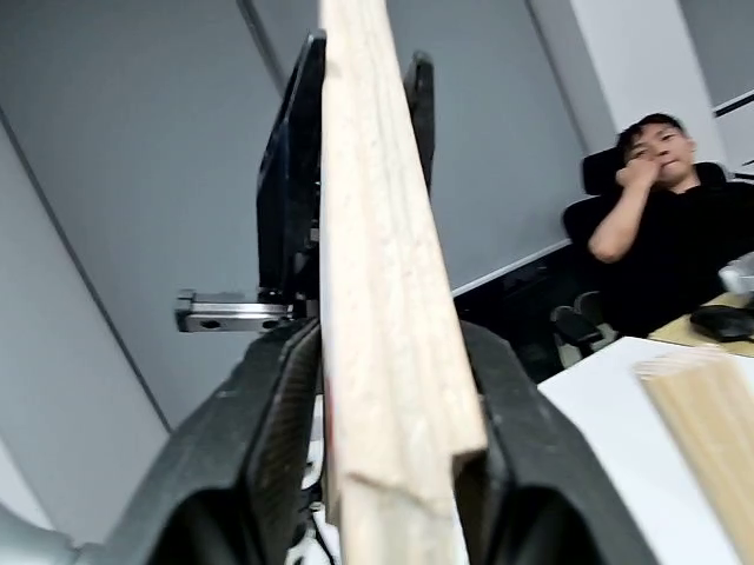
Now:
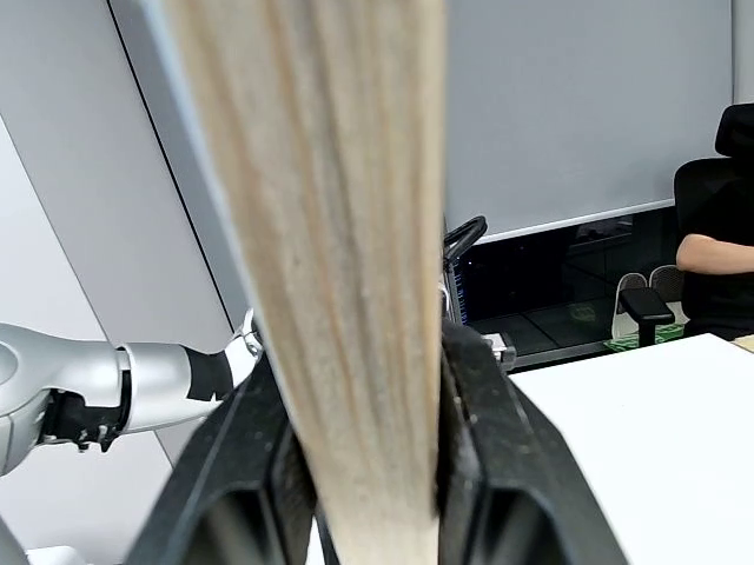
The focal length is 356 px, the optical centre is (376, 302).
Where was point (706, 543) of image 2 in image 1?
[684, 521]
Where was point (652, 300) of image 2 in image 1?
[581, 323]
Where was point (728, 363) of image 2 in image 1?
[651, 356]
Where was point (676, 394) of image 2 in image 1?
[618, 395]
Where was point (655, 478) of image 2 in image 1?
[623, 475]
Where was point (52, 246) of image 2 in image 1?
out of view
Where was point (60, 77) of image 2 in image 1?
out of view
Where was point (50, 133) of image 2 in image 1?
out of view
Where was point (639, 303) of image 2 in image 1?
[572, 329]
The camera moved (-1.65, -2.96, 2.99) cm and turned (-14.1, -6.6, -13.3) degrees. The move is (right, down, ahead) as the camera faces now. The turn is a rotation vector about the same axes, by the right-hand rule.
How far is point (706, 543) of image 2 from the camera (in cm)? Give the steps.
Same point in image 1: (684, 521)
Lens distortion: too large to triangulate
Depth ≈ 31.1 cm
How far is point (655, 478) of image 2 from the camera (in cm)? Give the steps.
Same point in image 1: (623, 475)
Lens distortion: small
Corrected for the turn = (623, 475) rotated by (14.1, 6.6, 13.3) degrees = (621, 440)
Disparity in y = 440 - 478 = -38 px
Pixels from centre = 440 - 302 = 138 px
Depth = (focal length × move down - pixels from centre × move ahead) / disparity = (356 × (-2.96) - 138 × 2.99) / (-38) = (-1053.76 - 412.62) / (-38) = -1466.38 / (-38) = 38.6 cm
